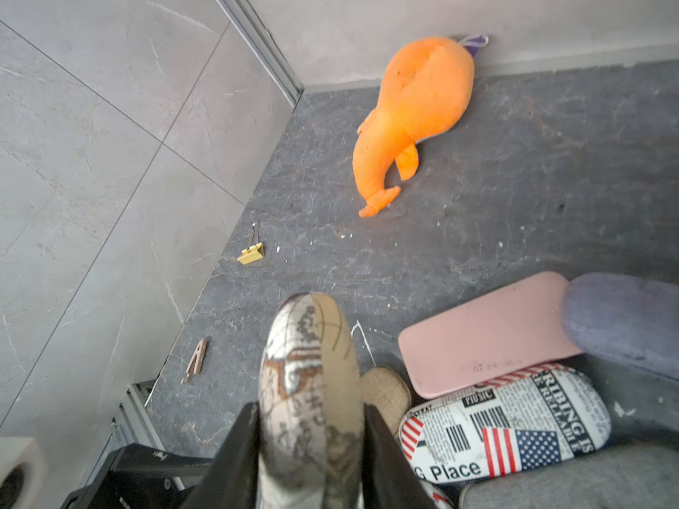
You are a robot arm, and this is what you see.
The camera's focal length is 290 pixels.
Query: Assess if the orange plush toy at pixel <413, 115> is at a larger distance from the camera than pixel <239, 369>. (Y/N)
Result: N
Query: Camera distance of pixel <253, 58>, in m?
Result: 0.598 m
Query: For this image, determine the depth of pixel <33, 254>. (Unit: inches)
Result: 15.6 in
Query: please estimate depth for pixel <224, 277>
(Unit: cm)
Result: 55.2 cm
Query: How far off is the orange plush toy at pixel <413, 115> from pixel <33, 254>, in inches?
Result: 23.4 in
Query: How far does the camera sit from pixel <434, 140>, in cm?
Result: 42.9 cm
